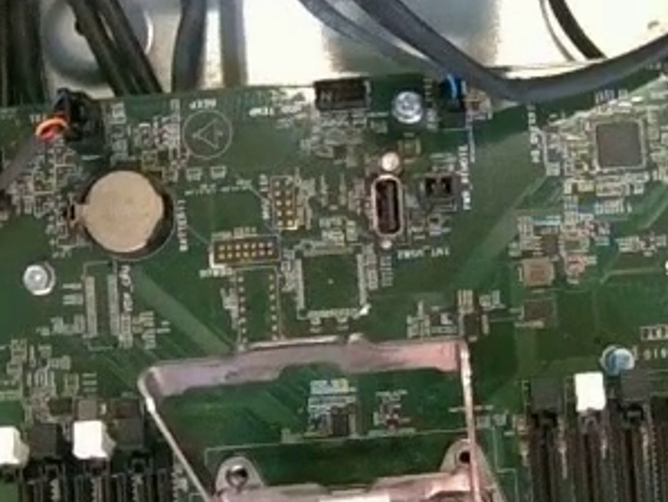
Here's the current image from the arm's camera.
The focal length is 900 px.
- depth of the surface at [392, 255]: 22 centimeters.
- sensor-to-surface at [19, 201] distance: 24 centimeters.
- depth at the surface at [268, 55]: 25 centimeters.
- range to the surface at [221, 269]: 23 centimeters.
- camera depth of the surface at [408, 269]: 22 centimeters.
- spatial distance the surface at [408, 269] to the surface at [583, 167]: 5 centimeters.
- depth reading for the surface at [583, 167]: 22 centimeters.
